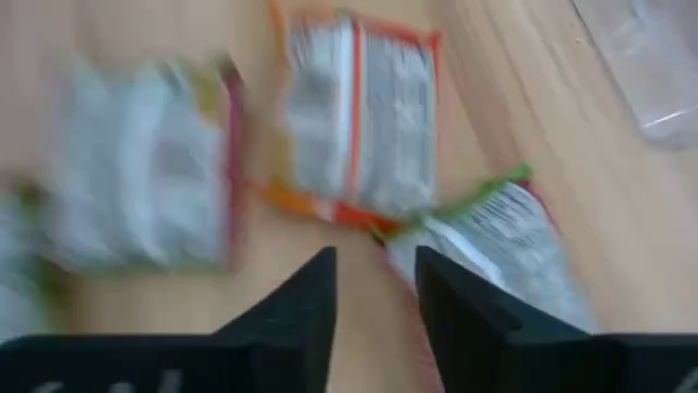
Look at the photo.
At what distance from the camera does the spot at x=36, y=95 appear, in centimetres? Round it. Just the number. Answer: 22
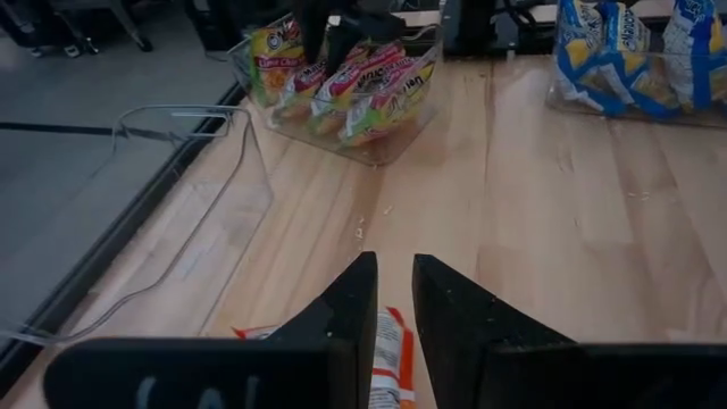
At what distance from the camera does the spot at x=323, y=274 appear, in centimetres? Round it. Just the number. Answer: 35
